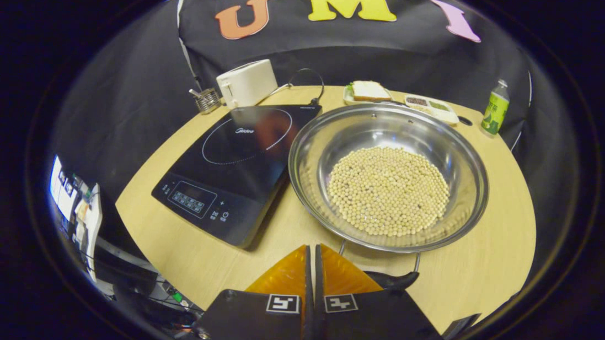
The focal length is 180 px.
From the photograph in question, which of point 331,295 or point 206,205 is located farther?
point 206,205

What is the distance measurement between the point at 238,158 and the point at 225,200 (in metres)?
0.090

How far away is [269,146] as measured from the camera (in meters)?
0.291

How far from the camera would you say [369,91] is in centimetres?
44.7

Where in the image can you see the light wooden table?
(485,268)

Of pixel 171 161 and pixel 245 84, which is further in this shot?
pixel 245 84

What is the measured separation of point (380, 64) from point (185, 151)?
75.4 centimetres

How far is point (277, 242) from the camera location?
22.0 cm

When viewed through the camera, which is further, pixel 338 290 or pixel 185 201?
pixel 185 201

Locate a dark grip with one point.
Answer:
(391, 280)

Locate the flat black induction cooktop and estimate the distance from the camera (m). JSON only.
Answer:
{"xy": [236, 165], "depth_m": 0.265}

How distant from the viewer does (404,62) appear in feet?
1.636

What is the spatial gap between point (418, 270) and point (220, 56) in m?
1.121

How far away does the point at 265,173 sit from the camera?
24.6cm

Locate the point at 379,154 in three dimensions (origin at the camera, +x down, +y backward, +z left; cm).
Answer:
(-3.3, -29.4, -13.7)

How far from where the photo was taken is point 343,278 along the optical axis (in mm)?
88

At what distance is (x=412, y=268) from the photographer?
6.23 inches

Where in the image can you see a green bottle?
(494, 108)

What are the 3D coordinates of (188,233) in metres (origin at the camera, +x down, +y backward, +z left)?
(0.122, -0.242, 0.199)

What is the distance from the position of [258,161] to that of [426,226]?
26.6 centimetres

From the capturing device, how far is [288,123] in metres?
0.339
